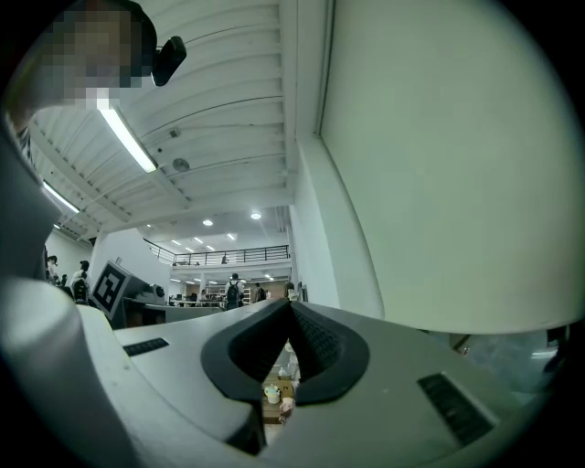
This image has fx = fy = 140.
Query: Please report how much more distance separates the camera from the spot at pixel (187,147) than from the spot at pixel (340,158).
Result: ~42 centimeters
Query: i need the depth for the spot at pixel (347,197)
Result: ~78 centimeters
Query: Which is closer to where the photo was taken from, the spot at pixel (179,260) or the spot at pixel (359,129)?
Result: The spot at pixel (359,129)
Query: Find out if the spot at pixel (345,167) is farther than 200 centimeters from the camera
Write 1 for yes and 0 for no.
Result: 0
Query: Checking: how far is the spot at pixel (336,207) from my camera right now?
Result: ~76 centimeters
